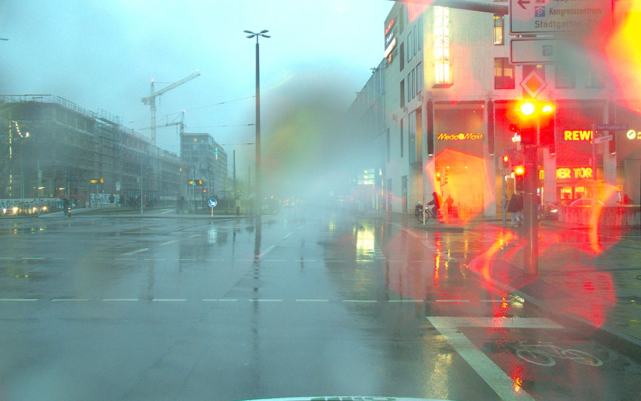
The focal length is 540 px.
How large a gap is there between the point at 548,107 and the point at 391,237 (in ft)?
64.9

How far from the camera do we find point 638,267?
36.3 feet

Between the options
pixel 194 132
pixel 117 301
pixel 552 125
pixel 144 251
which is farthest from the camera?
pixel 552 125

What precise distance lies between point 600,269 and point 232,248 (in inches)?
1222

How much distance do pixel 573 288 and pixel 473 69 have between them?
4491 mm

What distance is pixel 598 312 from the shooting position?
22.9 feet

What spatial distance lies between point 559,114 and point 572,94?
3543 mm

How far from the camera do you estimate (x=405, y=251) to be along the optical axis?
171 feet

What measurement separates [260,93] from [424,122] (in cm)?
1405

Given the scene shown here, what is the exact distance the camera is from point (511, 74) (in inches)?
426

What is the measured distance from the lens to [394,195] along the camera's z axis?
56.6 m

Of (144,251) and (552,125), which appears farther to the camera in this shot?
(552,125)

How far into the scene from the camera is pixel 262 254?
14.0 meters

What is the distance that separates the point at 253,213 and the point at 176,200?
7958 mm

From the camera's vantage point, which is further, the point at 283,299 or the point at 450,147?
the point at 450,147

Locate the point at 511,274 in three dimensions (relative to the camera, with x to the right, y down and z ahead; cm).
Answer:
(368, 146, 1068)

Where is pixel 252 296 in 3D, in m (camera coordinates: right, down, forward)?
(-1.09, 1.42, 8.06)

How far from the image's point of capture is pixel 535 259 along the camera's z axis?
42.3 feet

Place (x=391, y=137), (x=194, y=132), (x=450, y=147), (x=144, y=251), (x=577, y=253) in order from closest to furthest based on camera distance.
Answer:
(x=577, y=253) → (x=144, y=251) → (x=194, y=132) → (x=450, y=147) → (x=391, y=137)

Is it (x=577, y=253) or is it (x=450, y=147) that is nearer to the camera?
(x=577, y=253)

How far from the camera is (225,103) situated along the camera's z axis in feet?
149

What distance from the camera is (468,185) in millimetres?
51464

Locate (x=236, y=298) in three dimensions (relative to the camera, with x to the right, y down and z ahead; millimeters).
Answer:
(-1313, 1417, 7943)
